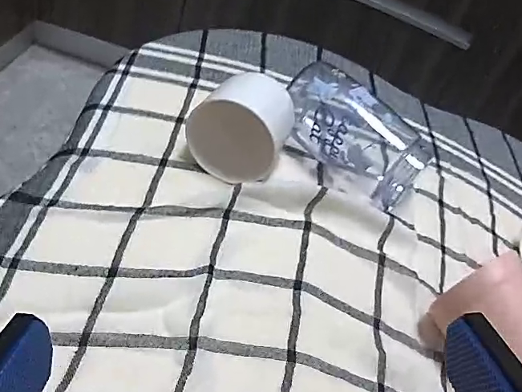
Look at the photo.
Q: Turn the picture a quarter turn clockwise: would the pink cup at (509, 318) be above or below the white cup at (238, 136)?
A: Below.
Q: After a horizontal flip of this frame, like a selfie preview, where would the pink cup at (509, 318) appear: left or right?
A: Left.
